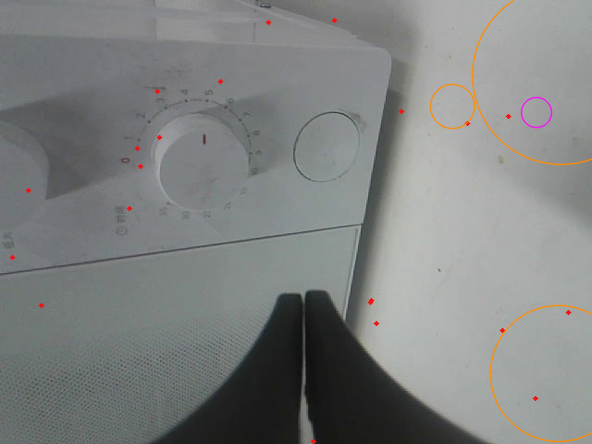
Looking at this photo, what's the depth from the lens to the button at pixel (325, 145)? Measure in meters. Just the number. 0.220
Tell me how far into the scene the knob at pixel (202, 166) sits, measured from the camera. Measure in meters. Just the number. 0.185
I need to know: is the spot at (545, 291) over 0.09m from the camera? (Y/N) Y
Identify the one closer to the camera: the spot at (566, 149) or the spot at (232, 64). spot at (566, 149)
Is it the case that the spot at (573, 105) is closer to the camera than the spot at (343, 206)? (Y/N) Y
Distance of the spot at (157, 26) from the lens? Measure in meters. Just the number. 0.196
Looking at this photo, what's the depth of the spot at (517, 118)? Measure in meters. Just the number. 0.175
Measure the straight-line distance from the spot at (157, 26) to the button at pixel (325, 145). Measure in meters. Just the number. 0.089
